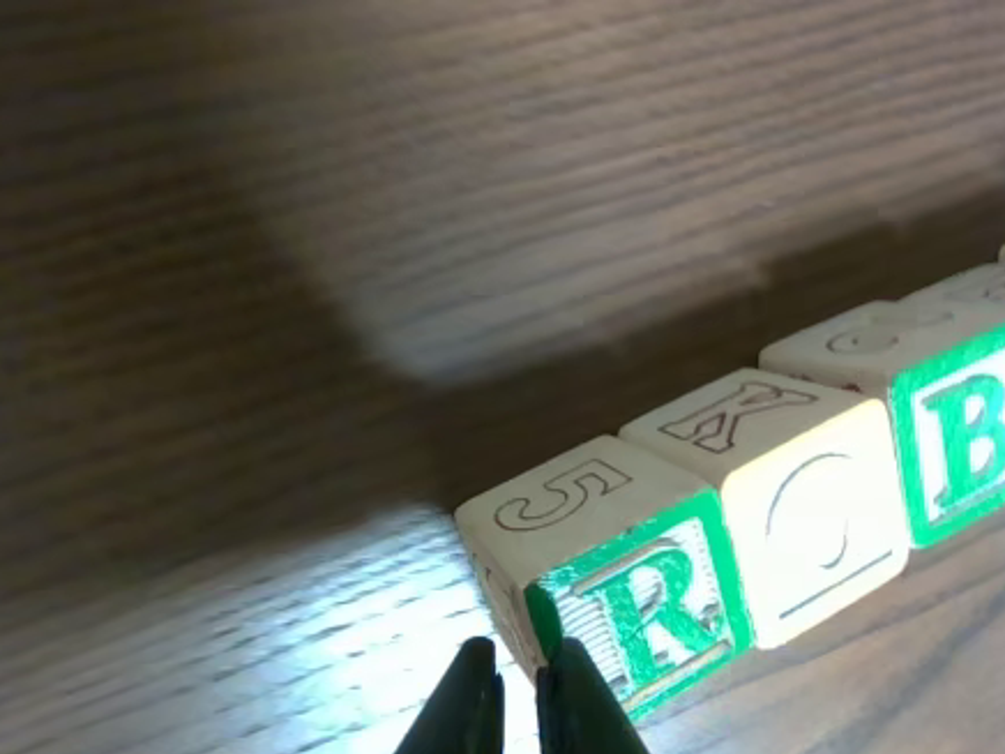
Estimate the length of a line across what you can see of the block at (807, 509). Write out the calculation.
True size ≈ 4.0 cm
Edge pixels: (725, 377), (861, 594)
Size in pixels = √((861 − 725)² + (594 − 377)²) = 256 px
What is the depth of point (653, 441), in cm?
11.6
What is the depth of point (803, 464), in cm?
10.3
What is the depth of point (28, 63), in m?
0.09
